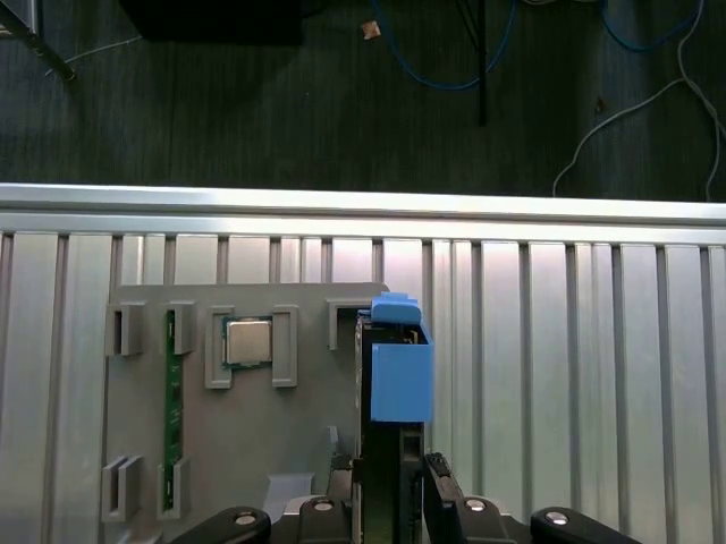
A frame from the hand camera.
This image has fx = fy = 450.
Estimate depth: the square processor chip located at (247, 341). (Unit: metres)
0.320 m.

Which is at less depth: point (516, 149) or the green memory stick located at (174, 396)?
The green memory stick located at (174, 396).

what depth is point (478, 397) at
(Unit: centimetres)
35.1 cm.

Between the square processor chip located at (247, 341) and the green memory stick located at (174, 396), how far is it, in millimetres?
61 mm.

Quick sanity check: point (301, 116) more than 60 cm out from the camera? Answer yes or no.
Yes.

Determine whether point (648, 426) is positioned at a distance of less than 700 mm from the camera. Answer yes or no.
Yes.

